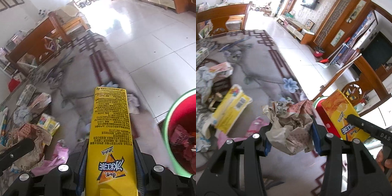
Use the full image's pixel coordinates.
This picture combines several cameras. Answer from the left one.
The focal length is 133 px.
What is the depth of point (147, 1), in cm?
217.9
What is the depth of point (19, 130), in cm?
15.6
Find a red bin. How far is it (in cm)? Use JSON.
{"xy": [181, 112], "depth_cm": 35.4}
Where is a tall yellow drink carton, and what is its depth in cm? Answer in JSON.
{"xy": [111, 149], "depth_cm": 10.0}
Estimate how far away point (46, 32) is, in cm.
59.2
